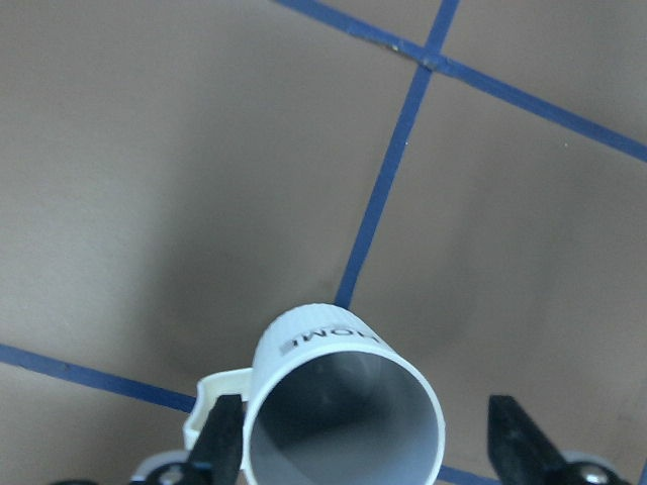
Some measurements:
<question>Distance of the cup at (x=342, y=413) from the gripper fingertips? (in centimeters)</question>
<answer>13.6 centimeters</answer>
